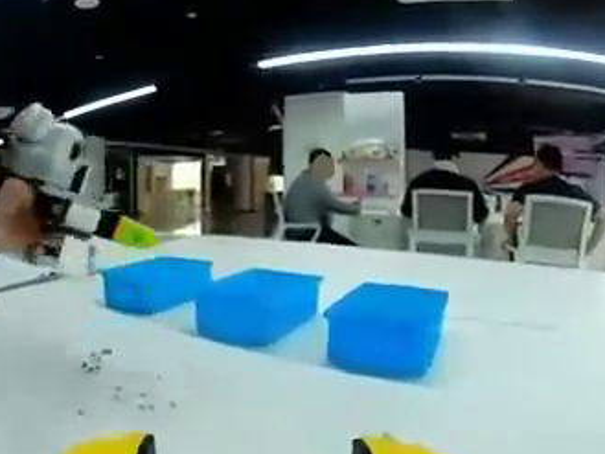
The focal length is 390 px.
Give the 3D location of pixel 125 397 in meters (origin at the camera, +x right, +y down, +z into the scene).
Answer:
(-0.151, 0.149, 0.289)

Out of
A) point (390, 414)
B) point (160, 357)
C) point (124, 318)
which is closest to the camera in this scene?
point (390, 414)

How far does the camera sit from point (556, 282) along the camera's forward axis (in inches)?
30.71

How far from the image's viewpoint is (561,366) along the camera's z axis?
35.8cm

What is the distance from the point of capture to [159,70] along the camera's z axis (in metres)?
4.26

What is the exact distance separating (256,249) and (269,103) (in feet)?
12.32

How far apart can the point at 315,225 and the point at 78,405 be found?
279.2 centimetres

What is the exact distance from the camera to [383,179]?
4.11m

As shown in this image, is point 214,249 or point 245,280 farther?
point 214,249

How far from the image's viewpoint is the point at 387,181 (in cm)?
409.6

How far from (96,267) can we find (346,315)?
672mm

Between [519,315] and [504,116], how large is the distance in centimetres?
482.1

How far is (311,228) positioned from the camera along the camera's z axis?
3.02m

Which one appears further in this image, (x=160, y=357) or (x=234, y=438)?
(x=160, y=357)

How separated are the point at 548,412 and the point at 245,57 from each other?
14.690ft

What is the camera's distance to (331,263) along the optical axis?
3.086 feet

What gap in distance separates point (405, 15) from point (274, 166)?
235.0cm

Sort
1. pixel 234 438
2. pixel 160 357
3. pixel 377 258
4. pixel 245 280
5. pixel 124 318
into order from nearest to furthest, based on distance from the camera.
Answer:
pixel 234 438 < pixel 160 357 < pixel 124 318 < pixel 245 280 < pixel 377 258

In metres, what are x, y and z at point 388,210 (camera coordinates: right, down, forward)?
(0.869, -0.172, 3.836)

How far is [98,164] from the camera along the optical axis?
432.4 cm

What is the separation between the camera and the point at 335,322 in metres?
0.39

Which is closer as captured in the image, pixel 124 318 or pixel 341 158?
pixel 124 318

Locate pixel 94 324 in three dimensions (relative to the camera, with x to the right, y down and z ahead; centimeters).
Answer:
(-27.8, 13.0, 45.7)
